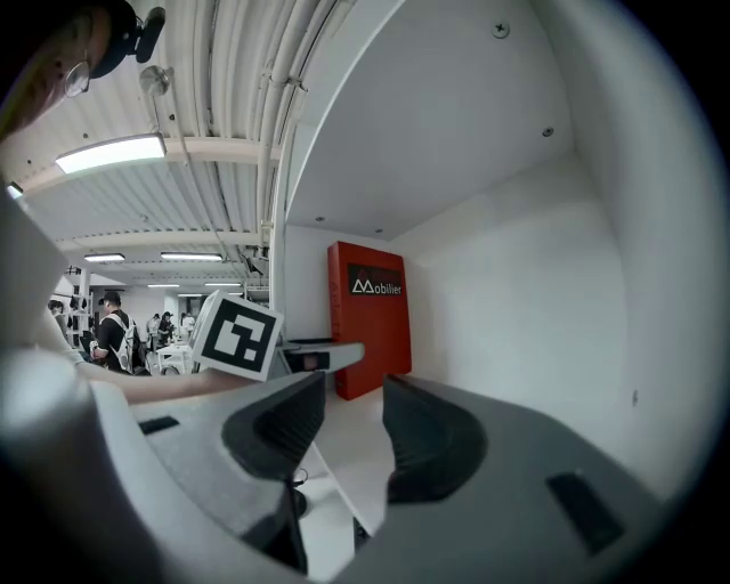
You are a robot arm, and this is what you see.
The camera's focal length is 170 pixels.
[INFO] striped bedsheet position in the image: Not visible
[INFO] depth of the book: 30.7 cm
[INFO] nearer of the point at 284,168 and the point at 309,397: The point at 309,397
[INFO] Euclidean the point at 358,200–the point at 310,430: 27.1 cm
